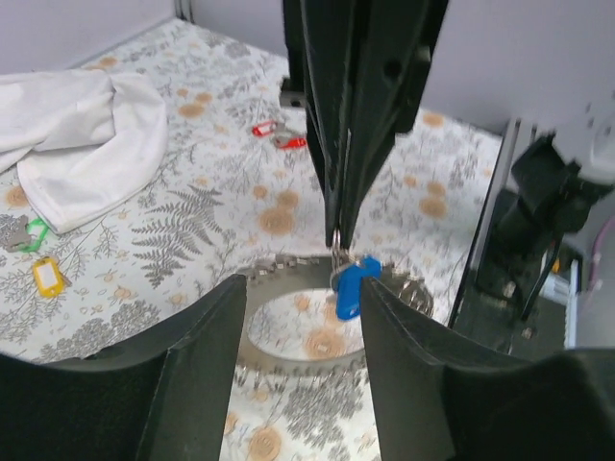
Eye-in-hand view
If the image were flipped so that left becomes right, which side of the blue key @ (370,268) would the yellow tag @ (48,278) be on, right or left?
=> right
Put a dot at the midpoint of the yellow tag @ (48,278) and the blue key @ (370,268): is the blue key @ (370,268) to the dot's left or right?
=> right
